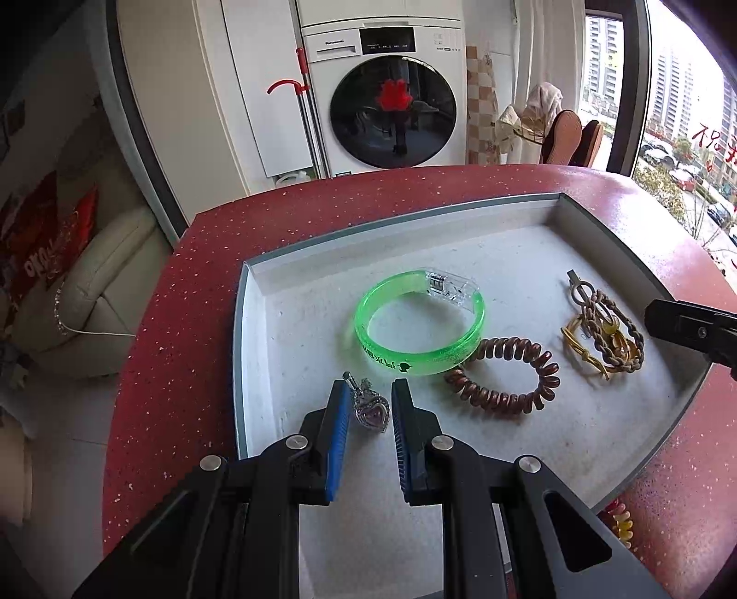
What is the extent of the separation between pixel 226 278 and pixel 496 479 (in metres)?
0.255

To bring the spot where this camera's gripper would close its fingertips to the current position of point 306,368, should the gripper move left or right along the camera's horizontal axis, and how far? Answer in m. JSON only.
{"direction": "left", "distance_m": 0.039}

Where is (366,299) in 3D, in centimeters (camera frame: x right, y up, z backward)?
(-0.3, 1.0, -17.5)

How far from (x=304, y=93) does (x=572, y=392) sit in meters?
0.937

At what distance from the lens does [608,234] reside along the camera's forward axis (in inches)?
6.84

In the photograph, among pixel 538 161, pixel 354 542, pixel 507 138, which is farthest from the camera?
pixel 538 161

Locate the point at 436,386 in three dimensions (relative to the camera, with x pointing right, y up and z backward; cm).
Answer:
(3.5, -3.8, -14.8)

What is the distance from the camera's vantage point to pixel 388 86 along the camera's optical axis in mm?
790

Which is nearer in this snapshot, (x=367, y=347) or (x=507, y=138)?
(x=367, y=347)

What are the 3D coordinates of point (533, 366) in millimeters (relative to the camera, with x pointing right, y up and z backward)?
(80, -25, -124)

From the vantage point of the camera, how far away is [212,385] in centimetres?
17.0

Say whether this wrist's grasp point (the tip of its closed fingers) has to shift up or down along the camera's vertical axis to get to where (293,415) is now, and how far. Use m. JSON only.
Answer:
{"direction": "down", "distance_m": 0.021}

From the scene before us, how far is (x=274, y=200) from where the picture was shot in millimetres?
322

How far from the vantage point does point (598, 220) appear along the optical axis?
0.181 meters

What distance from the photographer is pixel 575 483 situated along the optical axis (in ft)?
0.329

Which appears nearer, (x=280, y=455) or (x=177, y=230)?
(x=280, y=455)

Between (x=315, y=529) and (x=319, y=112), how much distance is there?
1155 mm

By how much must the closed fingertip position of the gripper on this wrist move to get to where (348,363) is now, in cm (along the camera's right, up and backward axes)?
(-1.3, 0.7, -3.4)

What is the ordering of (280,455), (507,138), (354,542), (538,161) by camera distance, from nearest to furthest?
(280,455) → (354,542) → (507,138) → (538,161)

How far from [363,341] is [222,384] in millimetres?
104

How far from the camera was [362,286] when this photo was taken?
202 millimetres

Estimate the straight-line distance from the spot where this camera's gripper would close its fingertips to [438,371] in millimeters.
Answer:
36

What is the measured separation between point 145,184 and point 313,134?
0.603m

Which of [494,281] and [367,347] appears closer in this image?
[367,347]

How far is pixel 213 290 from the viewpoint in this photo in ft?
0.756

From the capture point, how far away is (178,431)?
0.149 m

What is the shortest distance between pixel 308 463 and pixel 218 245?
0.283m
